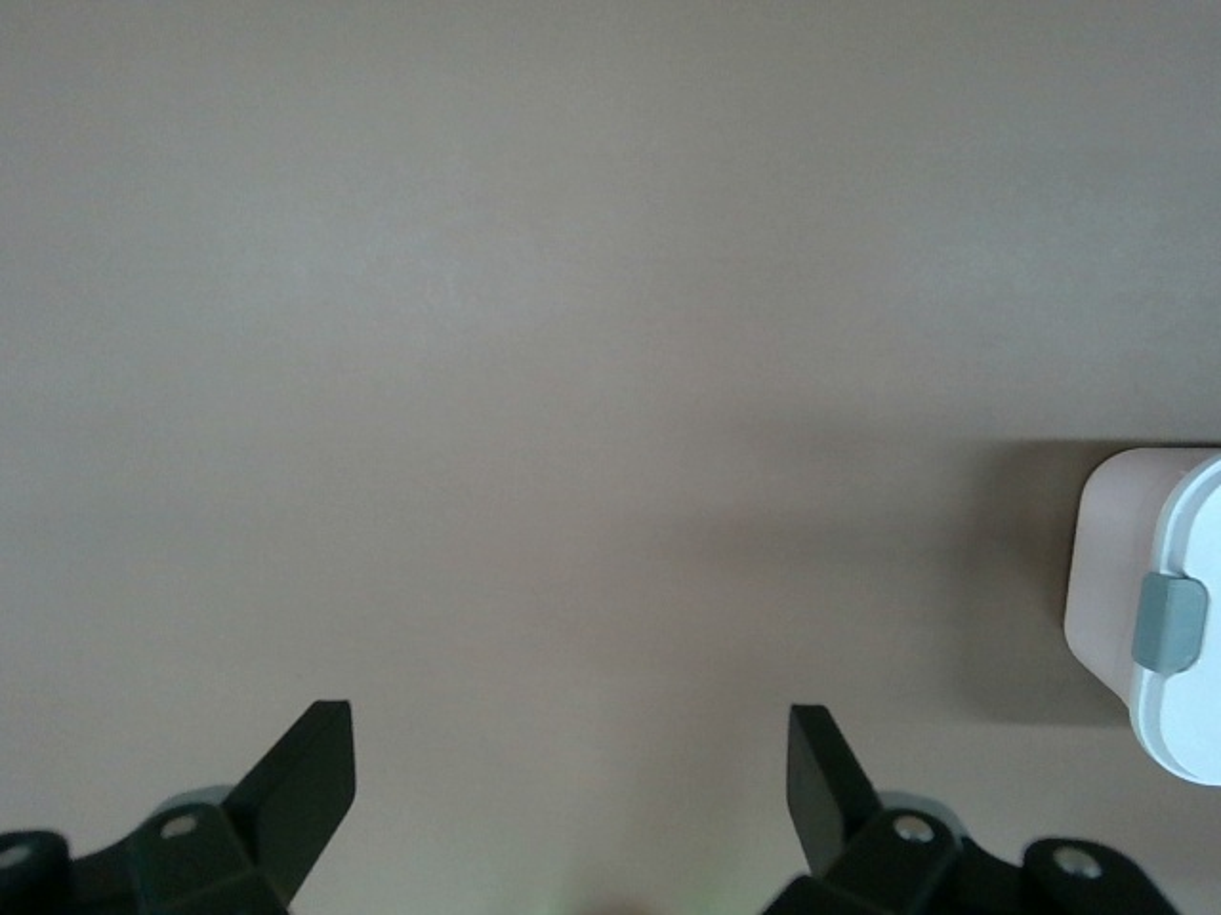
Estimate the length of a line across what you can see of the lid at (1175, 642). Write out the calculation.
Real size ≈ 19.5 cm
Opposite edges: (1175, 488), (1175, 772)
Apparent size = 772 − 488 = 284 px
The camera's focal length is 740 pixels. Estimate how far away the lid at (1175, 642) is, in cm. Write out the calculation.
Distance = focal length × real size / apparent size = 740 × 19.5 / 284 = 50.8 cm
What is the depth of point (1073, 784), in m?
0.66
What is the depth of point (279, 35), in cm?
57.1
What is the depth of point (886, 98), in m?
0.57
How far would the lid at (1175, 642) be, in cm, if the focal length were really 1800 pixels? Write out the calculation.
Distance = focal length × real size / apparent size = 1800 × 19.5 / 284 = 123.6 cm
